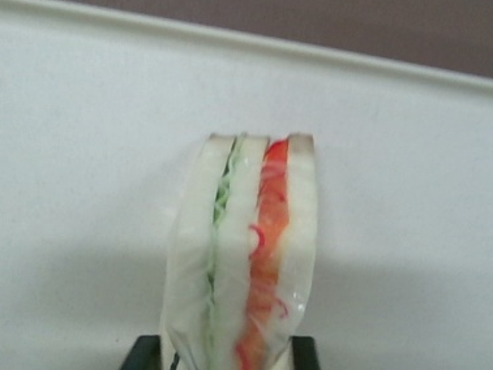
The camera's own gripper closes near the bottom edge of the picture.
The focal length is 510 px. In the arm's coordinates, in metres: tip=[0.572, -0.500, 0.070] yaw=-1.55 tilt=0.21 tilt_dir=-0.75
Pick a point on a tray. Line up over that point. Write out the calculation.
Tray: at (3, 168)
Spot straight below the gripper: (228, 361)
Gap right in the picture ≈ -0.089 m
Gap up in the picture ≈ 0.066 m
Picture right, in the arm's axes = (cos(yaw), sin(yaw)) = (cos(-1.55), sin(-1.55)) = (0.021, -1.000)
Picture up, in the arm's axes = (-sin(yaw), cos(yaw)) = (1.000, 0.021)
Move = gap right × picture right + gap up × picture up = -0.089 × (0.021, -1.000) + 0.066 × (1.000, 0.021) = (0.064, 0.090) m
Target = tip + move = (0.572, -0.500) + (0.064, 0.090) = (0.636, -0.410) m
Length of the move = √(0.064² + 0.090²) = 0.110 m
Lined up already (within 0.02 m)? 0.110 ≥ 0.02, so no
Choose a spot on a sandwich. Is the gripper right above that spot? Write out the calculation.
Sandwich: at (251, 258)
Spot straight below the gripper: (228, 361)
Gap right in the picture ≈ 0.008 m
Gap up in the picture ≈ 0.034 m
Picture right, in the arm's axes = (cos(yaw), sin(yaw)) = (cos(-1.55), sin(-1.55)) = (0.021, -1.000)
Picture up, in the arm's axes = (-sin(yaw), cos(yaw)) = (1.000, 0.021)
Move = gap right × picture right + gap up × picture up = 0.008 × (0.021, -1.000) + 0.034 × (1.000, 0.021) = (0.034, -0.007) m
Target = tip + move = (0.572, -0.500) + (0.034, -0.007) = (0.606, -0.507) m
Length of the move = √(0.034² + (-0.007)²) = 0.035 m
Lined up (within 0.02 m)? 0.035 ≥ 0.02, so no
